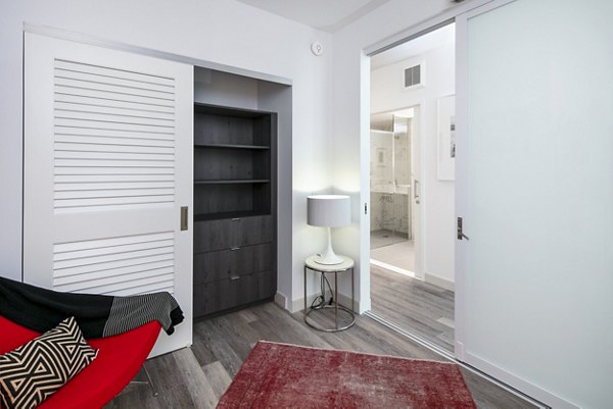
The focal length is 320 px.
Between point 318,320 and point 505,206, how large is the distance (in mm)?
1740

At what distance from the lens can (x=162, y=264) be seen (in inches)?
90.7

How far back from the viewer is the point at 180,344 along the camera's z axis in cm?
239

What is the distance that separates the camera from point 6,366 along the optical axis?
1396 millimetres

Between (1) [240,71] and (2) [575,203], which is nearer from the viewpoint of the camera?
(2) [575,203]

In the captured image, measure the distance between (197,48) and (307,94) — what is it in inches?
40.8

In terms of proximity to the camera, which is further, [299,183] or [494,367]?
[299,183]

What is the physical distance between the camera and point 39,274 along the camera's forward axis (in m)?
1.91

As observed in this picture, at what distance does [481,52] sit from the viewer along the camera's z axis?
2064 millimetres

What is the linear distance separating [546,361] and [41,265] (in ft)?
9.66

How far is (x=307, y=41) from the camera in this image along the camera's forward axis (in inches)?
119

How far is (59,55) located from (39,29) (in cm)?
17

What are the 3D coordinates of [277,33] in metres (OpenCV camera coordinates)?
(-0.25, -1.49, 2.81)

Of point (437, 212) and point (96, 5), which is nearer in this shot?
point (96, 5)

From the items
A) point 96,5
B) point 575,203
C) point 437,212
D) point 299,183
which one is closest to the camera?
point 575,203

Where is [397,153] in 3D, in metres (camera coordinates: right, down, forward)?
(1.39, -0.78, 4.95)

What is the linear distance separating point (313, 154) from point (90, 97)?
5.87 ft

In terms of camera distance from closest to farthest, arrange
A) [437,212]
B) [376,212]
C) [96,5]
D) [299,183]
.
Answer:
1. [96,5]
2. [299,183]
3. [437,212]
4. [376,212]

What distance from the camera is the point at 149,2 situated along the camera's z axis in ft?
7.16

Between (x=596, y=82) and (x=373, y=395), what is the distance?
183cm

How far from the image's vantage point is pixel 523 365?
191 centimetres

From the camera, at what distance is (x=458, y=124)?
2205mm

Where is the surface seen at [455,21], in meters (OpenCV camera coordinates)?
(1.01, -1.24, 2.21)
